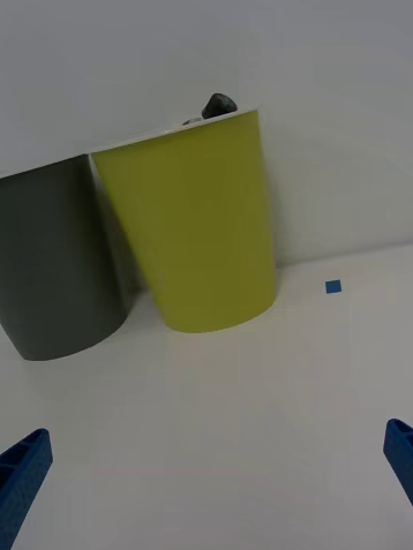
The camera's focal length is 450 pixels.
The camera sees the spot at pixel x=215, y=526 at a depth of 282 mm.
The z-distance from the camera to the spot at pixel x=200, y=46 is 590 mm.
Measured from the camera, the spot at pixel x=60, y=458 is 387 mm away.
